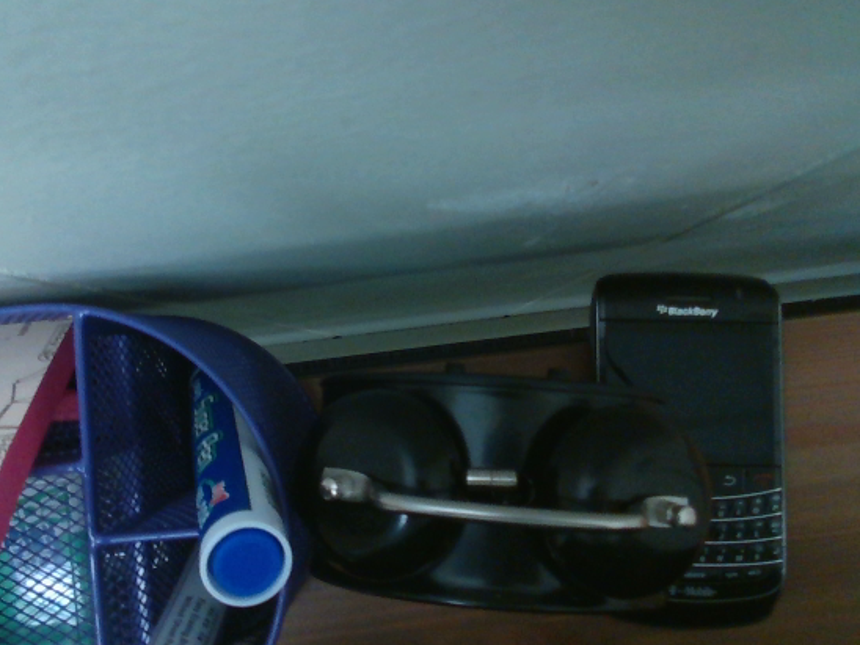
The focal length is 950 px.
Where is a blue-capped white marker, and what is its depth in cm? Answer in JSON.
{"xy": [244, 542], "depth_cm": 17.7}
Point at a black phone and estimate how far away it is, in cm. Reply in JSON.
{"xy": [691, 339], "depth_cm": 29.4}
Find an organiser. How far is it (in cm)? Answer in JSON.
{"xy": [101, 539], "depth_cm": 20.9}
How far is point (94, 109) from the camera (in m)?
0.10
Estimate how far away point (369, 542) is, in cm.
20.2
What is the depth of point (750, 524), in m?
0.29
